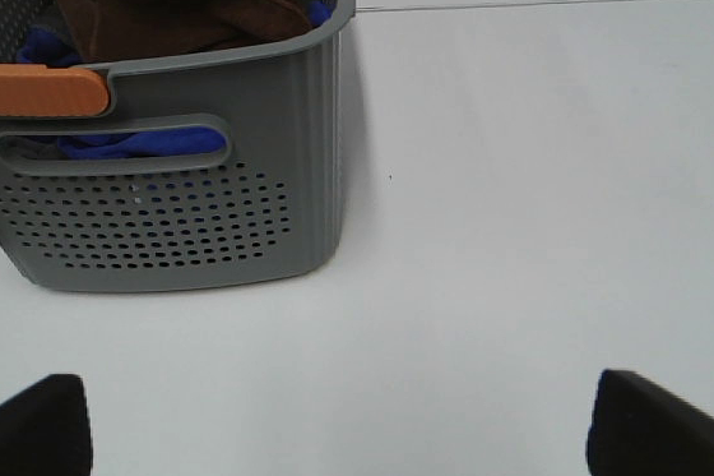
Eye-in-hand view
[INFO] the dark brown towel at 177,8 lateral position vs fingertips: 0.119 m left
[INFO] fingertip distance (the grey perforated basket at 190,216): 0.287 m
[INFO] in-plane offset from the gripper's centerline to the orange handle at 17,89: 0.152 m left, 0.037 m up
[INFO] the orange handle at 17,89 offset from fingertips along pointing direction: 0.212 m
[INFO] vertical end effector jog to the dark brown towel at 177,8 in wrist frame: 0.074 m up
